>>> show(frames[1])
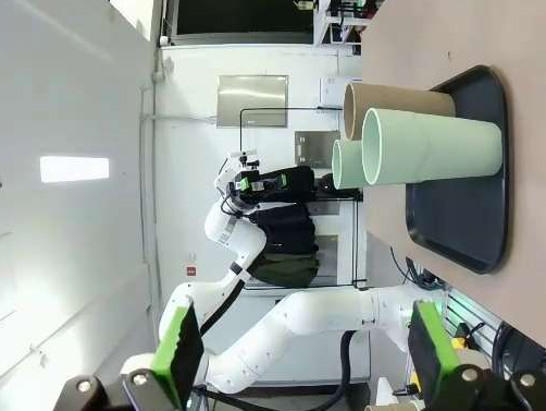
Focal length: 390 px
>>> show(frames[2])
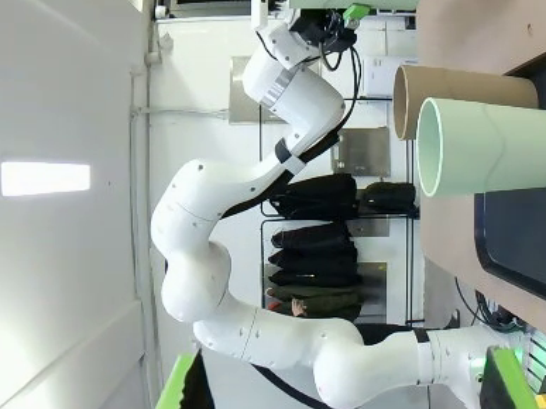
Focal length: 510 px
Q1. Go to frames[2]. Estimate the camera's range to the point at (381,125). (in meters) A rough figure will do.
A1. The z-distance from the camera to the point at (381,125) is 4.5 m.

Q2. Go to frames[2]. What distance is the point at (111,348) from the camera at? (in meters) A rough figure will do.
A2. The point at (111,348) has a depth from the camera of 3.7 m.

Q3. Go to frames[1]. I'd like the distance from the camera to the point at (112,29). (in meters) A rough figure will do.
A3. The camera sees the point at (112,29) at a depth of 3.3 m.

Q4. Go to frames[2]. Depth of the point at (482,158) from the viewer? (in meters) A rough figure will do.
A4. From the lens, the point at (482,158) is about 0.4 m away.

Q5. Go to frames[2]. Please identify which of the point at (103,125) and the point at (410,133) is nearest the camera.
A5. Weighing the point at (103,125) against the point at (410,133) for camera distance, the nearer is the point at (410,133).

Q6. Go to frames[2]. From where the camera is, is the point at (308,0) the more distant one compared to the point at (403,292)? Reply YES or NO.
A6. NO

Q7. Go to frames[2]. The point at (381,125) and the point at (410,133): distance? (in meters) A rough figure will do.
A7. The point at (381,125) and the point at (410,133) are 4.1 m apart.

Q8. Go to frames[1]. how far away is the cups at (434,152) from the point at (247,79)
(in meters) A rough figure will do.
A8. Measured point to point, the point at (247,79) and the cups at (434,152) are 4.3 m apart.

